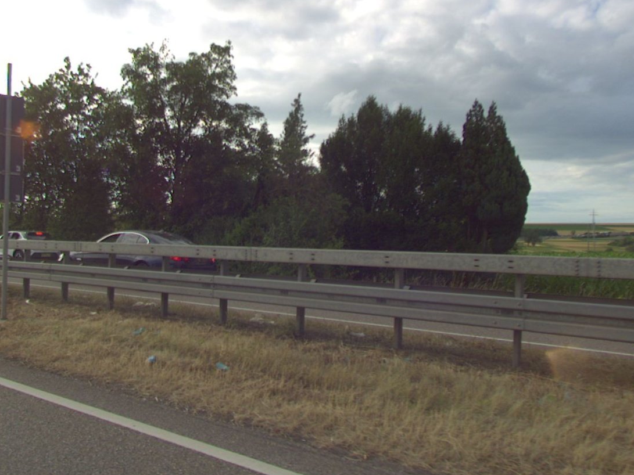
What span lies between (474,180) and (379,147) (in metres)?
4.25

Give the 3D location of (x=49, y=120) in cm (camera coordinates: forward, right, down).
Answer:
(3230, -1581, -675)

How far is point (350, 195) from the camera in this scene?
90.6ft

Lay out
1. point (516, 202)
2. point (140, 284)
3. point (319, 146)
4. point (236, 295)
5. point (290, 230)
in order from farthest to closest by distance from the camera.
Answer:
point (319, 146), point (516, 202), point (290, 230), point (140, 284), point (236, 295)

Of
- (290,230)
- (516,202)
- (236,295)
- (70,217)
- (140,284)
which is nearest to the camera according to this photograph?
(236,295)

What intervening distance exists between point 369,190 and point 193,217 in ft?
27.0

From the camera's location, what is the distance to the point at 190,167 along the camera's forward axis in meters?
25.2

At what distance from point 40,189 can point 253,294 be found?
88.5 feet

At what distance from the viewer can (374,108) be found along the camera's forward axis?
28702 mm

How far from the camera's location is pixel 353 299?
22.8ft

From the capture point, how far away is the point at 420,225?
26121mm

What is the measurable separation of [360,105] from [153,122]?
10.4 meters

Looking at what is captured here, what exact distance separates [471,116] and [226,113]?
11.0 m

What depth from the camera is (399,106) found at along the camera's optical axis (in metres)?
27.6

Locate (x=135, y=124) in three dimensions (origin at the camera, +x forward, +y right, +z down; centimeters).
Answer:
(2722, -881, -538)

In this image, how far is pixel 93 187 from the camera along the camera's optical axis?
1160 inches

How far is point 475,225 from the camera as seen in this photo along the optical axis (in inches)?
1056

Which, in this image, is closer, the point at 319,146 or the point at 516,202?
the point at 516,202

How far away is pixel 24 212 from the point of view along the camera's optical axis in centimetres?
3276

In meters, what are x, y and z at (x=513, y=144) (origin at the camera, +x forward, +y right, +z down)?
(25.72, 8.06, -3.78)

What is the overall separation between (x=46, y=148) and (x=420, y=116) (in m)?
19.0

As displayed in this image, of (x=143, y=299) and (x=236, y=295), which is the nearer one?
(x=236, y=295)
